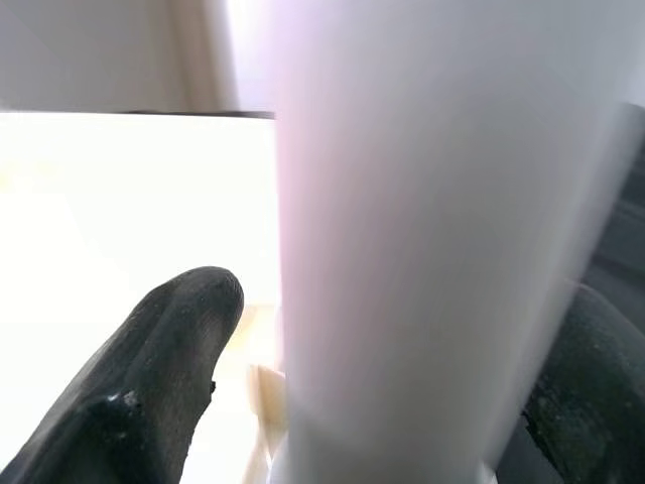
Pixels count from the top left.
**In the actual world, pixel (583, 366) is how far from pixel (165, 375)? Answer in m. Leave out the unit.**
0.067

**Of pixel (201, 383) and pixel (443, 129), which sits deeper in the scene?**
pixel (201, 383)

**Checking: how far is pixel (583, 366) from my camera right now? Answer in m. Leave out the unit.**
0.066

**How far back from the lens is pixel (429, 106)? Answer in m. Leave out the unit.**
0.039

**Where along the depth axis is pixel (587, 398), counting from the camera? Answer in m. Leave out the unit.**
0.064

